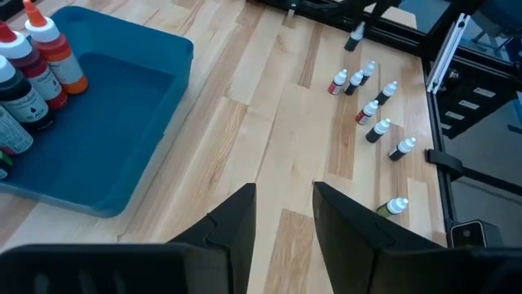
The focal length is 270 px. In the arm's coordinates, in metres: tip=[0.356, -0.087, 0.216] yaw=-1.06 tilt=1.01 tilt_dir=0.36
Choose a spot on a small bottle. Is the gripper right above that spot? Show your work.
Small bottle: at (404, 146)
Where the gripper would land: (225, 287)
Error right in the picture ~ 0.243 m
Error up in the picture ~ 0.187 m
Picture right, in the arm's axes = (cos(yaw), sin(yaw)) = (cos(-1.06), sin(-1.06)) = (0.489, -0.872)
Picture up, in the arm's axes = (-sin(yaw), cos(yaw)) = (0.872, 0.489)
Move = error right * picture right + error up * picture up = 0.243 * (0.489, -0.872) + 0.187 * (0.872, 0.489) = (0.282, -0.120) m
Target = tip + move = (0.356, -0.087) + (0.282, -0.120) = (0.638, -0.207) m
Distance to move = sqrt(0.282**2 + (-0.120)**2) = 0.306 m
Lined up (within 0.02 m)? 0.306 >= 0.02, so no
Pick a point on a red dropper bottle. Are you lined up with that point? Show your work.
Red dropper bottle: at (24, 57)
Where the gripper would land: (225, 287)
Error right in the picture ~ -0.242 m
Error up in the picture ~ 0.195 m
Picture right, in the arm's axes = (cos(yaw), sin(yaw)) = (cos(-1.06), sin(-1.06)) = (0.489, -0.872)
Picture up, in the arm's axes = (-sin(yaw), cos(yaw)) = (0.872, 0.489)
Move = error right * picture right + error up * picture up = -0.242 * (0.489, -0.872) + 0.195 * (0.872, 0.489) = (0.052, 0.306) m
Target = tip + move = (0.356, -0.087) + (0.052, 0.306) = (0.408, 0.219) m
Distance to move = sqrt(0.052**2 + 0.306**2) = 0.310 m
Lined up (within 0.02 m)? 0.310 >= 0.02, so no
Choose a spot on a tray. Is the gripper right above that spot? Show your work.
Tray: at (77, 172)
Where the gripper would land: (225, 287)
Error right in the picture ~ -0.186 m
Error up in the picture ~ 0.114 m
Picture right, in the arm's axes = (cos(yaw), sin(yaw)) = (cos(-1.06), sin(-1.06)) = (0.489, -0.872)
Picture up, in the arm's axes = (-sin(yaw), cos(yaw)) = (0.872, 0.489)
Move = error right * picture right + error up * picture up = -0.186 * (0.489, -0.872) + 0.114 * (0.872, 0.489) = (0.008, 0.218) m
Target = tip + move = (0.356, -0.087) + (0.008, 0.218) = (0.364, 0.131) m
Distance to move = sqrt(0.008**2 + 0.218**2) = 0.218 m
Lined up (within 0.02 m)? 0.218 >= 0.02, so no
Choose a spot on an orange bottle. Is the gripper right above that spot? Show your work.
Orange bottle: at (50, 42)
Where the gripper would land: (225, 287)
Error right in the picture ~ -0.230 m
Error up in the picture ~ 0.225 m
Picture right, in the arm's axes = (cos(yaw), sin(yaw)) = (cos(-1.06), sin(-1.06)) = (0.489, -0.872)
Picture up, in the arm's axes = (-sin(yaw), cos(yaw)) = (0.872, 0.489)
Move = error right * picture right + error up * picture up = -0.230 * (0.489, -0.872) + 0.225 * (0.872, 0.489) = (0.084, 0.311) m
Target = tip + move = (0.356, -0.087) + (0.084, 0.311) = (0.440, 0.224) m
Distance to move = sqrt(0.084**2 + 0.311**2) = 0.322 m
Lined up (within 0.02 m)? 0.322 >= 0.02, so no
